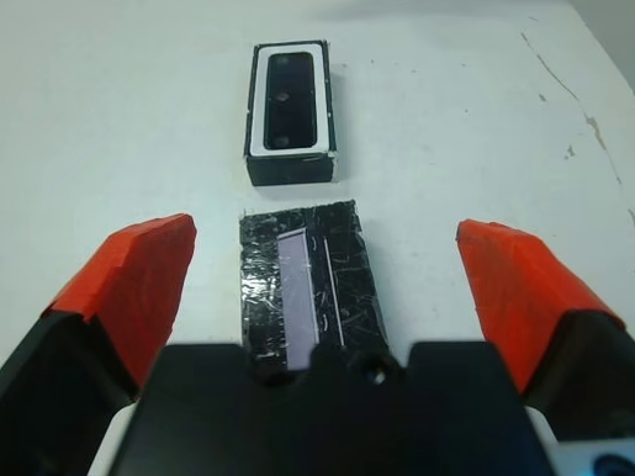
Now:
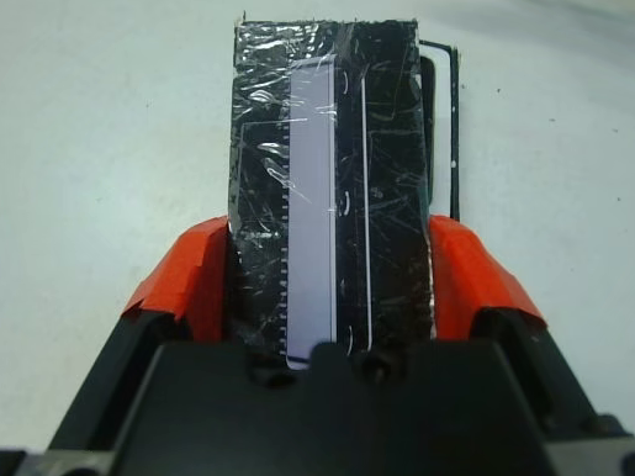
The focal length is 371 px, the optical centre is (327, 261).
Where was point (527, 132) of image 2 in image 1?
[393, 84]
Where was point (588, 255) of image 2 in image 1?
[444, 155]
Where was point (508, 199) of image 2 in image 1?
[383, 133]
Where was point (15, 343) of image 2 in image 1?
hidden
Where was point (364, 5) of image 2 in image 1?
[259, 25]
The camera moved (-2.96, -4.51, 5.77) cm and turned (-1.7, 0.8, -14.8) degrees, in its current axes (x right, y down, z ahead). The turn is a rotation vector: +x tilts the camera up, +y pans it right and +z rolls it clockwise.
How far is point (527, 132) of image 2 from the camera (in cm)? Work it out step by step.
Same point in image 1: (393, 84)
Lens distortion: small
Without the rotation = (393, 84) rotated by (1.7, -0.8, 14.8) degrees = (433, 93)
Shift in x = 433 - 527 = -94 px
Pixels from centre = 433 - 327 = 106 px
Depth = (focal length * move right - pixels from centre * move ahead) / shift = (371 * (-2.96) - 106 * 5.77) / (-94) = (-1098.16 - 611.62) / (-94) = -1709.78 / (-94) = 18.2 cm
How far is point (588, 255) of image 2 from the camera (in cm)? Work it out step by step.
Same point in image 1: (444, 155)
Lens distortion: small
Without the rotation = (444, 155) rotated by (1.7, -0.8, 14.8) degrees = (464, 177)
Shift in x = 464 - 588 = -124 px
Pixels from centre = 464 - 327 = 137 px
Depth = (focal length * move right - pixels from centre * move ahead) / shift = (371 * (-2.96) - 137 * 5.77) / (-124) = (-1098.16 - 790.49) / (-124) = -1888.65 / (-124) = 15.2 cm
